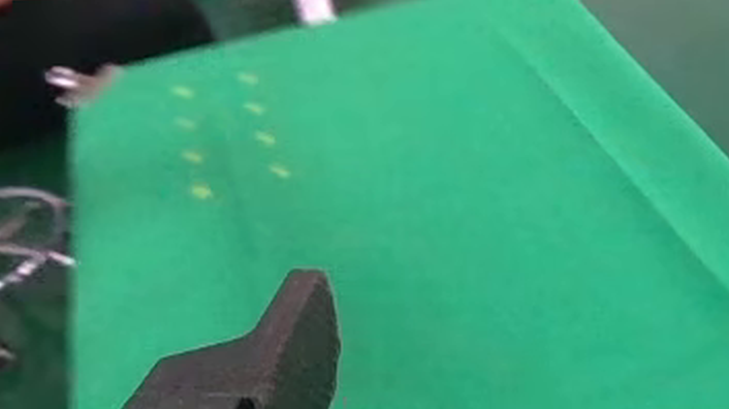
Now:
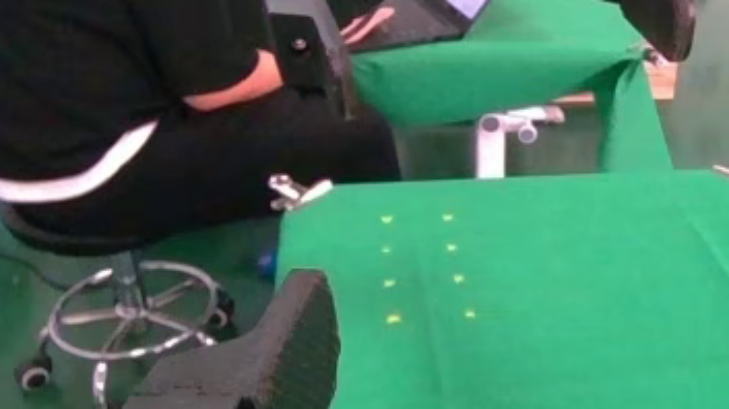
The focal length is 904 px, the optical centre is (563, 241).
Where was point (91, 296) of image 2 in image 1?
out of view
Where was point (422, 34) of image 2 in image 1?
out of view
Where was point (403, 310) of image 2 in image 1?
[211, 184]
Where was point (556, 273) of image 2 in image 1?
[366, 113]
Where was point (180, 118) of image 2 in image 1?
out of view
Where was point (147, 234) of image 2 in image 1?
out of view
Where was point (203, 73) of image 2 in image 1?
out of view
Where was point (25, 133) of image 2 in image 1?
out of view
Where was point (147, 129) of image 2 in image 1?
out of view
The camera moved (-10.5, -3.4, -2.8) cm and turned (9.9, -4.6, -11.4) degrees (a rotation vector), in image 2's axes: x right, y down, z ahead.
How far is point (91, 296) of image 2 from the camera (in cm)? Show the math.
Match in image 1: out of view, so can't triangulate
Estimated depth ~ 181.8 cm
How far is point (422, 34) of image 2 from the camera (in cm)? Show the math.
Match in image 1: out of view, so can't triangulate
Estimated depth ~ 158.6 cm
